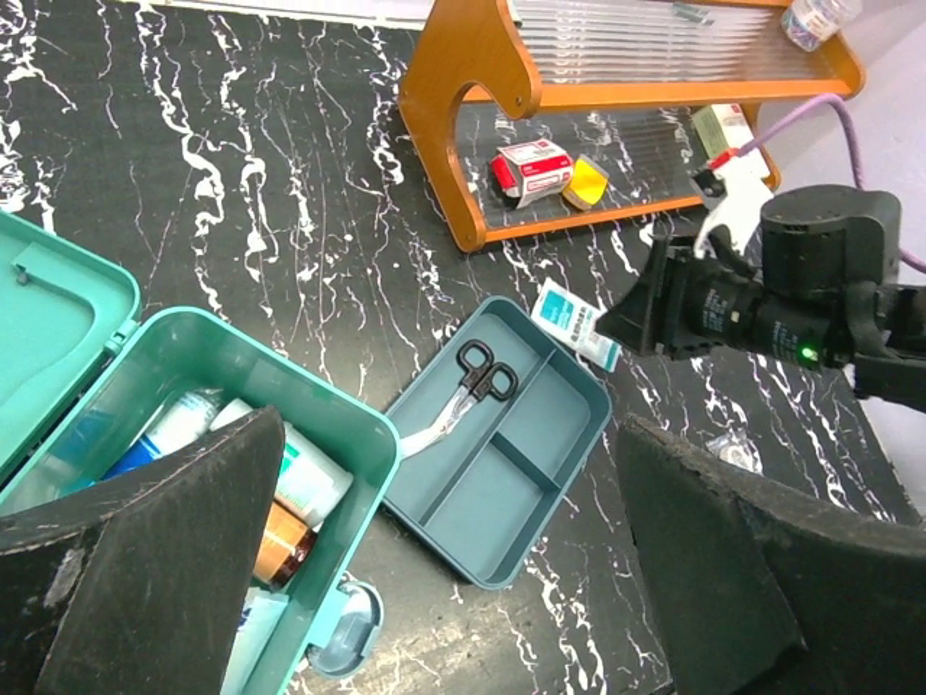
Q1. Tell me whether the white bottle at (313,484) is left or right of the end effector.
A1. Left, no doubt.

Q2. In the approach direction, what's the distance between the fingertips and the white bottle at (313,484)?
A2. About 93mm, forward only.

